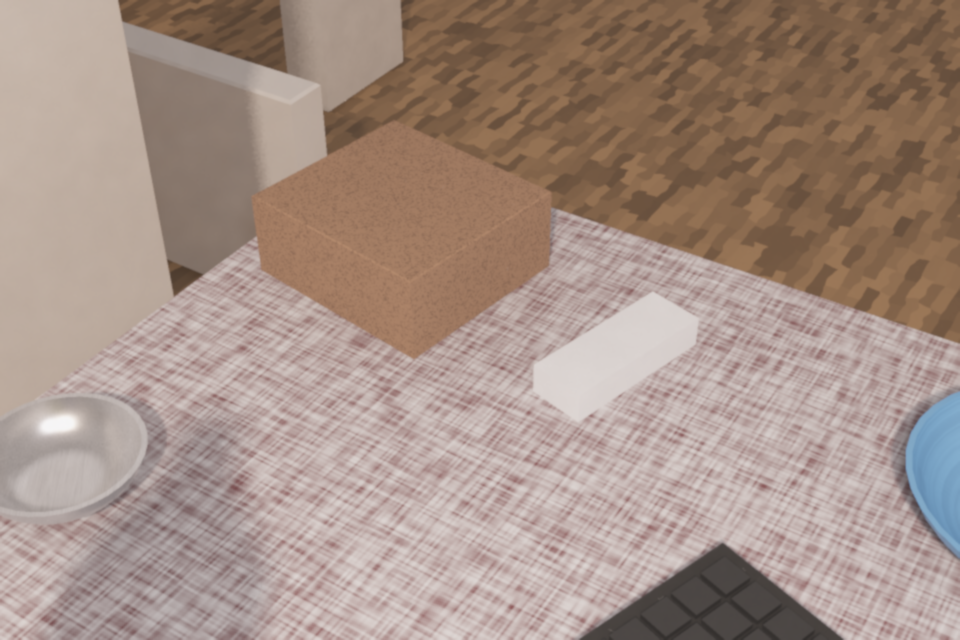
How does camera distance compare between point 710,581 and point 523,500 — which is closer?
point 710,581

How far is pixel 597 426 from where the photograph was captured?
2.314ft

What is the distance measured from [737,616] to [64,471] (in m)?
0.345

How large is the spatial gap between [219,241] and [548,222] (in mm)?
1193

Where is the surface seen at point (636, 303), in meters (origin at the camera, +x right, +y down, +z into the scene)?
(0.091, -0.010, 0.759)

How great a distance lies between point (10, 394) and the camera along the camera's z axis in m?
1.066

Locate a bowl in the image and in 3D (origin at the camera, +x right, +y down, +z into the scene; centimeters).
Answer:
[67,456], at (-21.5, 7.1, 68.4)

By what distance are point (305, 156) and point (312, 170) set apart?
37.38 inches

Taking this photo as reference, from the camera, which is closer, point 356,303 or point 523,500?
point 523,500

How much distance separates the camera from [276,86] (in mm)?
1705

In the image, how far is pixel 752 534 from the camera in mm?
643

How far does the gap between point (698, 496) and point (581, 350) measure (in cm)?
11.0

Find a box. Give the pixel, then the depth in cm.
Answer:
(403, 235), 75.0 cm

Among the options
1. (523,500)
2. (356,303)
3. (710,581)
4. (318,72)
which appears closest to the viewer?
(710,581)

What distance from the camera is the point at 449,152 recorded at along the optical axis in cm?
82.3

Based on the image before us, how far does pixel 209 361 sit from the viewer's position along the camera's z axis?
2.462 ft

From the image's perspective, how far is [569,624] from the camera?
23.64 inches

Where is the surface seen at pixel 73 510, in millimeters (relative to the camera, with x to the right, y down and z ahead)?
(-194, 91, 625)

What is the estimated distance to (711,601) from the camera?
589mm
